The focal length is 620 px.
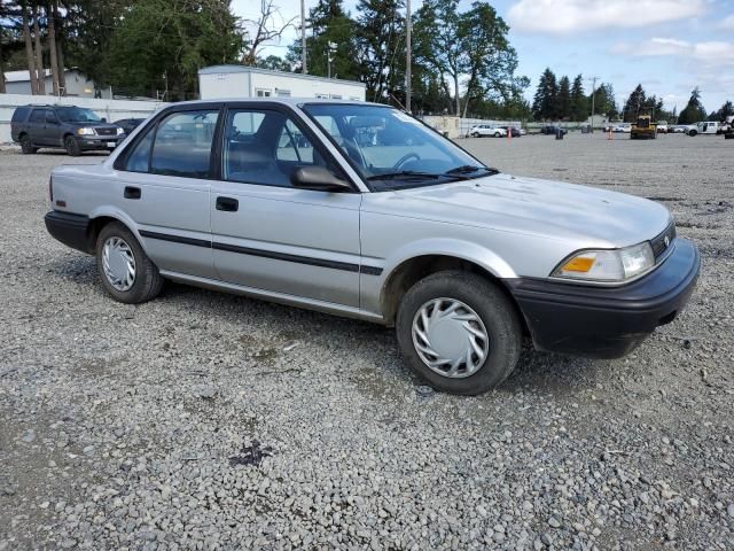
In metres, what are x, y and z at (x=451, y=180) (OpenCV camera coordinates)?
(0.54, -0.60, 3.97)

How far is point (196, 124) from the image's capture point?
176 inches

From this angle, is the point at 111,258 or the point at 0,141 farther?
the point at 0,141

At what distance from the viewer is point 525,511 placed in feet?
8.18

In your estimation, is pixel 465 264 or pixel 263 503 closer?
pixel 263 503

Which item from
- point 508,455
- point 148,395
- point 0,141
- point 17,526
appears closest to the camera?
point 17,526

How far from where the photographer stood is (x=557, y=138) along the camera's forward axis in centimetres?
5400

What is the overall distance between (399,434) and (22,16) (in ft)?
173

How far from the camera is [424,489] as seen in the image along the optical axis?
104 inches

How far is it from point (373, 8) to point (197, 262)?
79.6 meters

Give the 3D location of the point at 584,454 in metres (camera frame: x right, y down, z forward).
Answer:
(1.01, 0.83, 2.88)

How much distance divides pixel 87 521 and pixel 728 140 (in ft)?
161

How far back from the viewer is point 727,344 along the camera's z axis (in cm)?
409

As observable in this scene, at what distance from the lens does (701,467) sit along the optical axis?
9.01ft

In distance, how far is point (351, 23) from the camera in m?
77.3

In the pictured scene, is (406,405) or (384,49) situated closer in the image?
(406,405)

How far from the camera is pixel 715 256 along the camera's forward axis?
631 centimetres

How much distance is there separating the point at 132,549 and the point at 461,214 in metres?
2.14

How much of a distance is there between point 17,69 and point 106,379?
89466 millimetres

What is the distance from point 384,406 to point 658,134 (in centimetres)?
7628

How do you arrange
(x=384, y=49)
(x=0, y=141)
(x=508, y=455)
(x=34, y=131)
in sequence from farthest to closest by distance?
(x=384, y=49) > (x=0, y=141) > (x=34, y=131) > (x=508, y=455)

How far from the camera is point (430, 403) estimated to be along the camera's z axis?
11.1 feet

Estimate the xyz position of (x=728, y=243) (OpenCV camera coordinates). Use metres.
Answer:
(4.01, -0.35, 6.90)
